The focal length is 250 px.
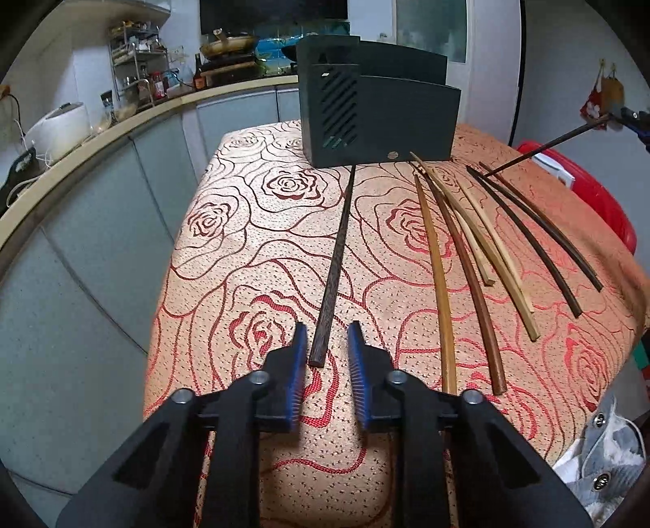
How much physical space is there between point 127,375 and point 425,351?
0.652 meters

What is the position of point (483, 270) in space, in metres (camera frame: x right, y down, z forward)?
(0.114, 0.001, 0.154)

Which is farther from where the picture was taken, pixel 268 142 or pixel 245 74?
pixel 245 74

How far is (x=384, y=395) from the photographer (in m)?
0.075

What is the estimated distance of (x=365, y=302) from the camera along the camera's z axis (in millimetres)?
145

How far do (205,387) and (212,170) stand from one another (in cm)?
29.5

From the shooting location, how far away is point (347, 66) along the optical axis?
19.7cm

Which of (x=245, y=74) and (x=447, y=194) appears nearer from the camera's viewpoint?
(x=447, y=194)

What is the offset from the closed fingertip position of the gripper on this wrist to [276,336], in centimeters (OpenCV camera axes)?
(-2.6, 0.1, 0.0)

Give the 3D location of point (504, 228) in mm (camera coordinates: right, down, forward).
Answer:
(176, -40, 196)

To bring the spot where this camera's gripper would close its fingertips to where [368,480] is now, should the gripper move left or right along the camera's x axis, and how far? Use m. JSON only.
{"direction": "right", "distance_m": 0.019}

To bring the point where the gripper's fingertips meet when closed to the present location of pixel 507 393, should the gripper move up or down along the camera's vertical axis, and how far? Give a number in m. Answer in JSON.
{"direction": "down", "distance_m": 0.032}

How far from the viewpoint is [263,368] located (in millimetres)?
90

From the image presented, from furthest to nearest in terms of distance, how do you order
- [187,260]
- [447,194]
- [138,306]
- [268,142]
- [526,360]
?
[138,306] → [268,142] → [447,194] → [187,260] → [526,360]

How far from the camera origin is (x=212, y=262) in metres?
0.174

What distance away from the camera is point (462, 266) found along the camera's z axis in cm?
16.3

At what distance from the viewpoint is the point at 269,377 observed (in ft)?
0.264

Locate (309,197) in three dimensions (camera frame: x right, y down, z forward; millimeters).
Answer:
(-14, -69, 233)

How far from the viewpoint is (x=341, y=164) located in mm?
286

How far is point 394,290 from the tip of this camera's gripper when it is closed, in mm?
52

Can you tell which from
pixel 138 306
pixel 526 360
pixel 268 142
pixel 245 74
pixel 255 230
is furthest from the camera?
pixel 245 74

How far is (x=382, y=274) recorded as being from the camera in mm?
160

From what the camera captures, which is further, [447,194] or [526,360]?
[447,194]

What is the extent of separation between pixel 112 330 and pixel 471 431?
2.150 ft

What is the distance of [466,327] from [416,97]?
265 millimetres

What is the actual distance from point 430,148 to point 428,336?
0.276 metres

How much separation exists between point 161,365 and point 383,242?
0.171 metres
